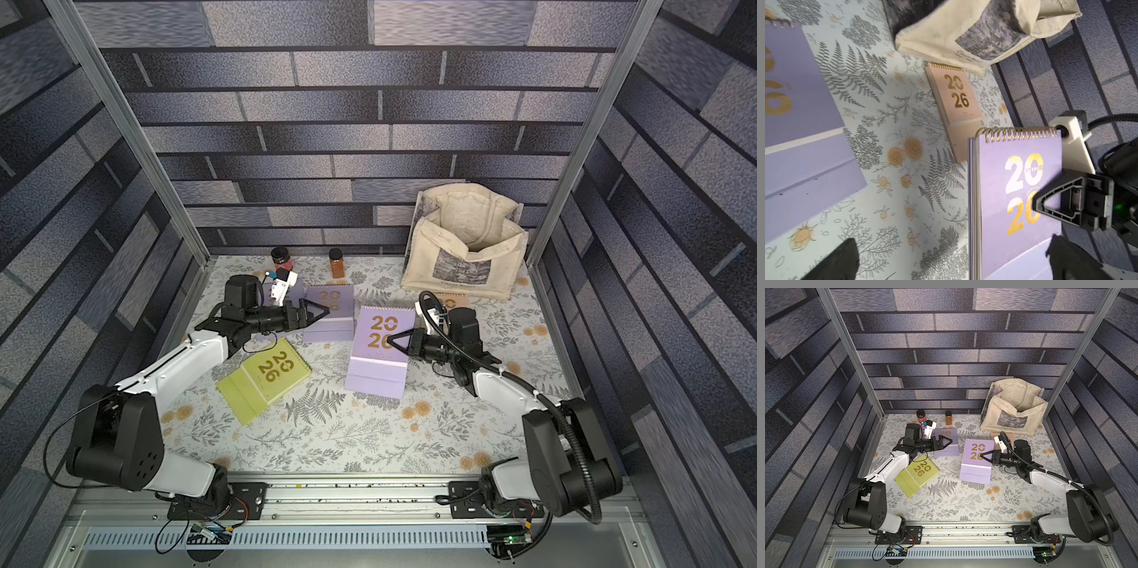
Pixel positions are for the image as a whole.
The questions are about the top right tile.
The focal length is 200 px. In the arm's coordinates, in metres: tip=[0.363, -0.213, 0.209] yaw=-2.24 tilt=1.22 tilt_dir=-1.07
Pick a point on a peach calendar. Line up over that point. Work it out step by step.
Peach calendar: at (957, 105)
Going straight down, the gripper lands at: (818, 259)
Error right in the image: about 0.192 m
Error up in the image: about 0.300 m
Image right, in the arm's axes = (cos(yaw), sin(yaw)) = (cos(-2.24), sin(-2.24)) = (-0.620, -0.784)
Image up, in the arm's axes = (-sin(yaw), cos(yaw)) = (0.784, -0.620)
Move = error right * image right + error up * image up = 0.192 * (-0.620, -0.784) + 0.300 * (0.784, -0.620) = (0.116, -0.337) m
Goal = tip + move = (0.363, -0.213) + (0.116, -0.337) = (0.479, -0.550) m
Distance to move = sqrt(0.116^2 + (-0.337)^2) = 0.356 m
Lined up already (within 0.02 m)? 0.356 >= 0.02, so no
